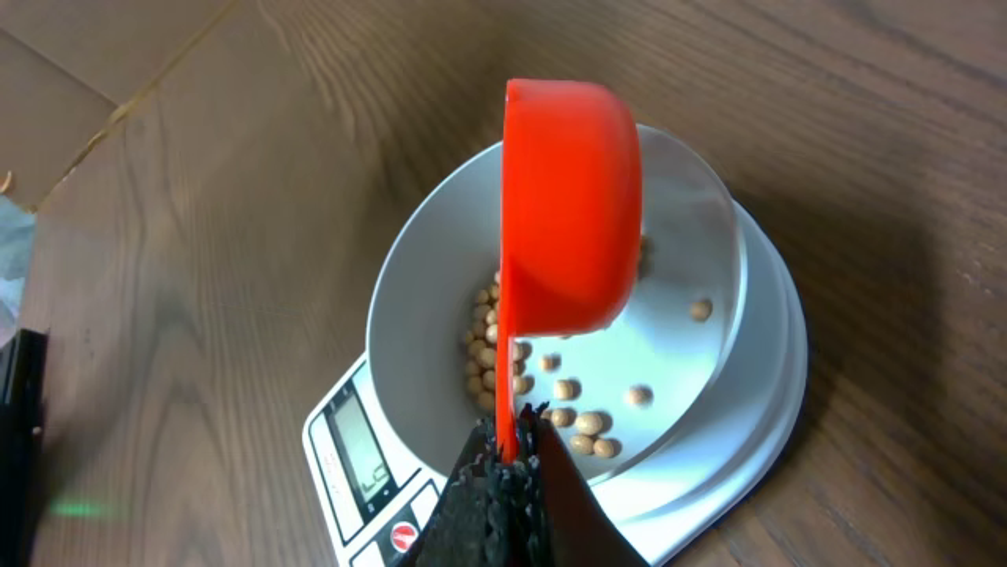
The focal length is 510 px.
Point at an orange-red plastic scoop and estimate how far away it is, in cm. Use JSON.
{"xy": [571, 186], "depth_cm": 10.3}
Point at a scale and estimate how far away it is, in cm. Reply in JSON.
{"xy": [375, 485], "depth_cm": 22.5}
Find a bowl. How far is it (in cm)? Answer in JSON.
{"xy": [663, 352], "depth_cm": 16.3}
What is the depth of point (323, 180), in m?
0.396
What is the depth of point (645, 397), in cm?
16.0
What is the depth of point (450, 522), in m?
0.066
